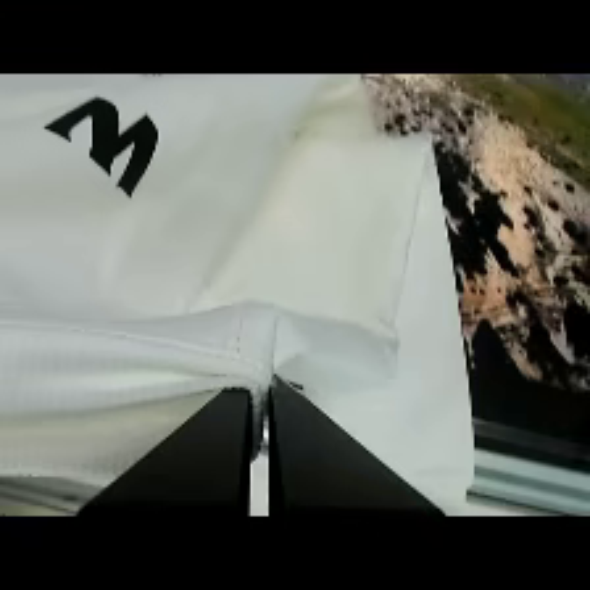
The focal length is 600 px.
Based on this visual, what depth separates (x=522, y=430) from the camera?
48.8 centimetres

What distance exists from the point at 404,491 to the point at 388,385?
1.123 ft

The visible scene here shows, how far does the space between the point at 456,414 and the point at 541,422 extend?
6.9 centimetres

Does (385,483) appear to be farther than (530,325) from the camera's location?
No

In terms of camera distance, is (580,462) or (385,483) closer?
(385,483)

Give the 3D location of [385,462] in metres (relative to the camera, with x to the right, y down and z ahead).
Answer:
(0.106, 0.111, 0.491)

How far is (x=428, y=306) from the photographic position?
0.475m

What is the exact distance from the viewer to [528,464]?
493mm

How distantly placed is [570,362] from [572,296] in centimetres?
5.2

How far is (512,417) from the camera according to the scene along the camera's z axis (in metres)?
0.487

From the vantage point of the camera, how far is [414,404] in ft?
1.589

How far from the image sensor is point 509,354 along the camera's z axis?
0.480 meters

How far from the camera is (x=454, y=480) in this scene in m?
0.488

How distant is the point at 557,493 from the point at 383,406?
0.160 meters

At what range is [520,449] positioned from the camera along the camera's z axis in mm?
491

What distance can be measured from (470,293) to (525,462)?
147mm

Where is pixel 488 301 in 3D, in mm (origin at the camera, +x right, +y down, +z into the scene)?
(183, -20, 476)

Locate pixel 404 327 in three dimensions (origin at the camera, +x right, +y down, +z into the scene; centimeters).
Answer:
(11.7, 0.1, 47.7)

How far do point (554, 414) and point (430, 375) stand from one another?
105mm

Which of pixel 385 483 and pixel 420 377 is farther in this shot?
pixel 420 377

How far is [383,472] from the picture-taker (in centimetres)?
15.7
